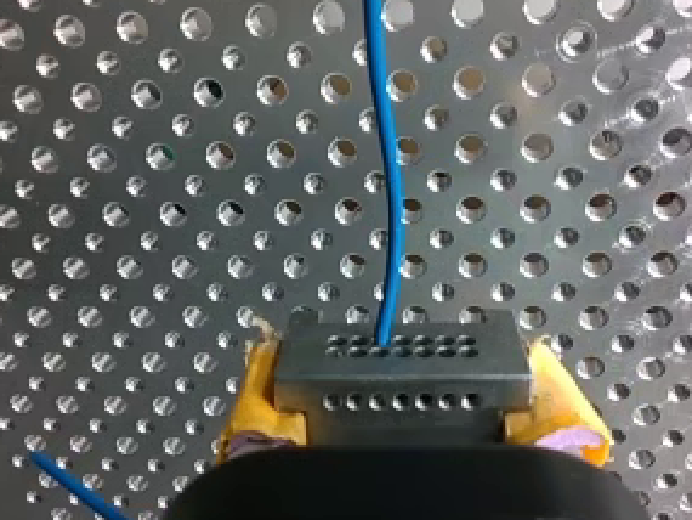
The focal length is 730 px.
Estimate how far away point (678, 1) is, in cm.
20.0
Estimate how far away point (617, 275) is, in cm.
23.9
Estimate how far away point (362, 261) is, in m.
0.251
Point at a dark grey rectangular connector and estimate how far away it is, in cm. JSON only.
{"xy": [423, 390], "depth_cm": 11.8}
